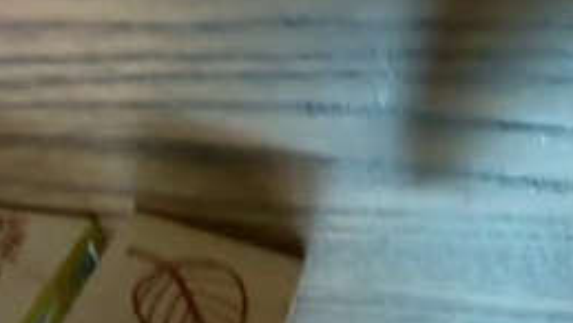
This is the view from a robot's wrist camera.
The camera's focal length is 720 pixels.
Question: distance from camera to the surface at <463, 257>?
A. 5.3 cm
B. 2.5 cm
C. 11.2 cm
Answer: C.

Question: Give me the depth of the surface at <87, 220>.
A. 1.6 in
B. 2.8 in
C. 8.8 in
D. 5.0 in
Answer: D.

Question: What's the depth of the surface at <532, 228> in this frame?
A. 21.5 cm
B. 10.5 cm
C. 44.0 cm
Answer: B.

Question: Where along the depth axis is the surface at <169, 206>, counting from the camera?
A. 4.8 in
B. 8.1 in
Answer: A.

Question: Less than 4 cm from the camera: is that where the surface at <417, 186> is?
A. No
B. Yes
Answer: A.

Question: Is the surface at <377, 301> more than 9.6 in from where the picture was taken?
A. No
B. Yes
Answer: A.

